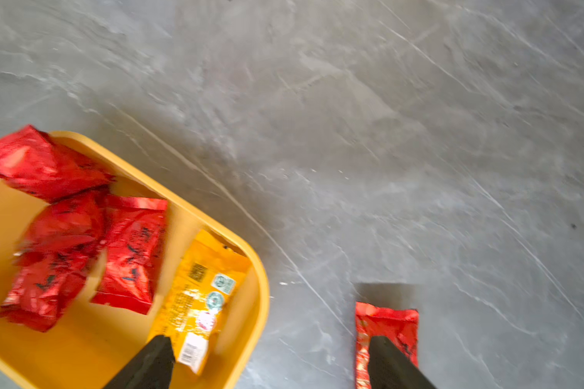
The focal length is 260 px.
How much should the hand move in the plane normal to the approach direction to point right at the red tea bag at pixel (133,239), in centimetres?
left 12.1 and down 4.5
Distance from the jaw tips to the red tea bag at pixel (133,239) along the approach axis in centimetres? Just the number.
13.0
